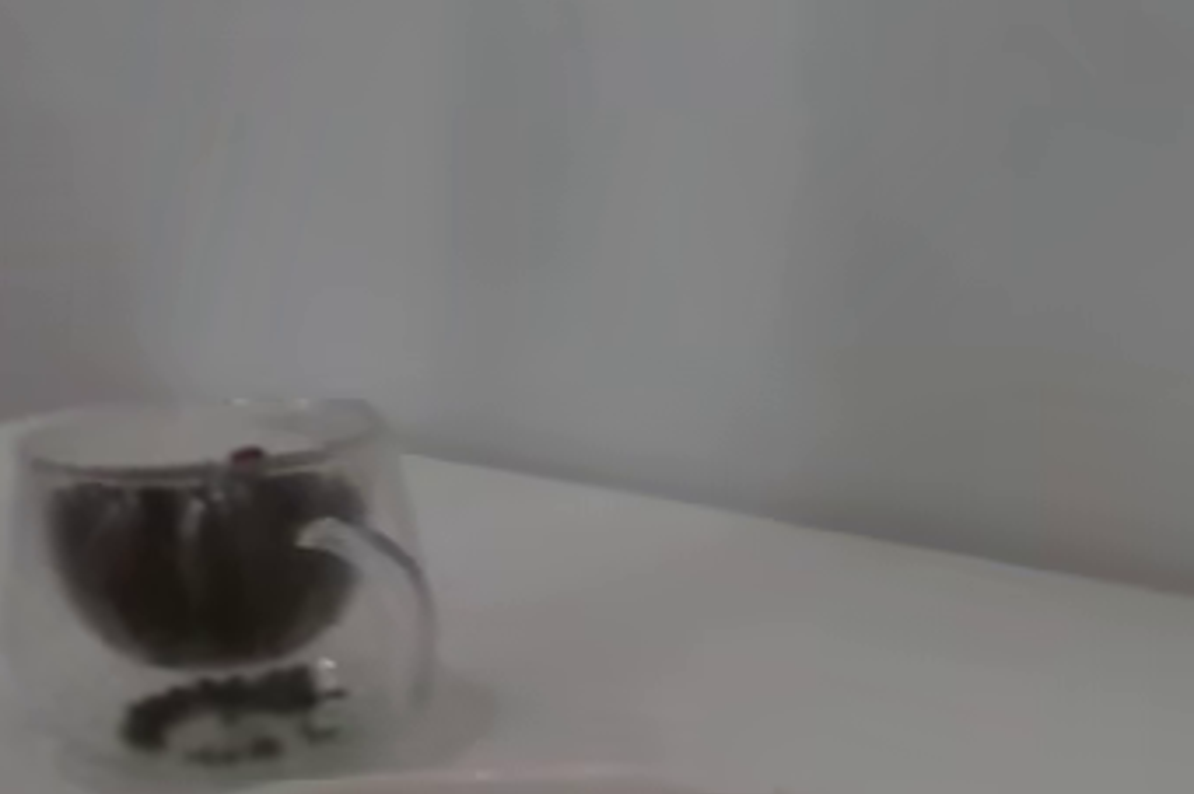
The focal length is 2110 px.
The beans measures 5.6 centimeters across.
